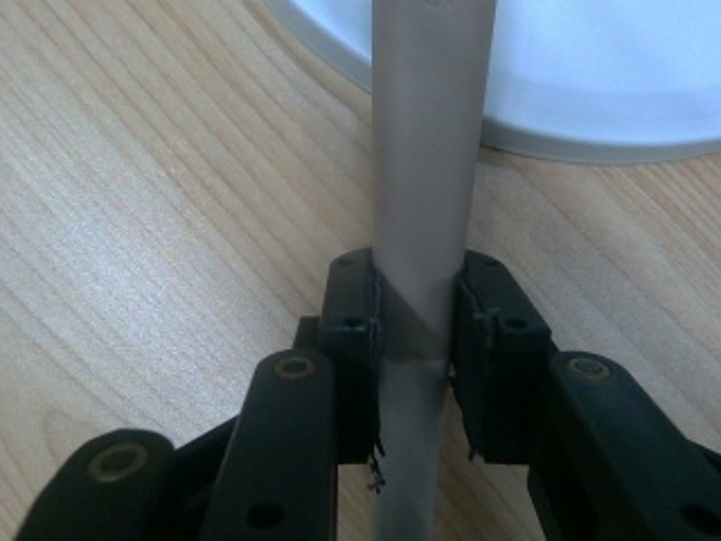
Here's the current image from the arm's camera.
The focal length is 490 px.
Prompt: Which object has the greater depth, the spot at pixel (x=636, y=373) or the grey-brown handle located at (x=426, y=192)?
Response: the spot at pixel (x=636, y=373)

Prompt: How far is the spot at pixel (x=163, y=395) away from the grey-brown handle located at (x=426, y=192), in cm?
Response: 7.5 cm

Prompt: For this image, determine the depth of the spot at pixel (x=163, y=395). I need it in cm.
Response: 10.9 cm

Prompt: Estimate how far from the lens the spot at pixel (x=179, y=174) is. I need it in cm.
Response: 11.4 cm

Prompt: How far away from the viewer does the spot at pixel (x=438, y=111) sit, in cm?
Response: 7.0 cm

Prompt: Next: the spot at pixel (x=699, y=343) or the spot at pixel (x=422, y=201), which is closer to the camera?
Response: the spot at pixel (x=422, y=201)

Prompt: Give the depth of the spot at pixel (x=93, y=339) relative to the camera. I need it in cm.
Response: 10.9 cm

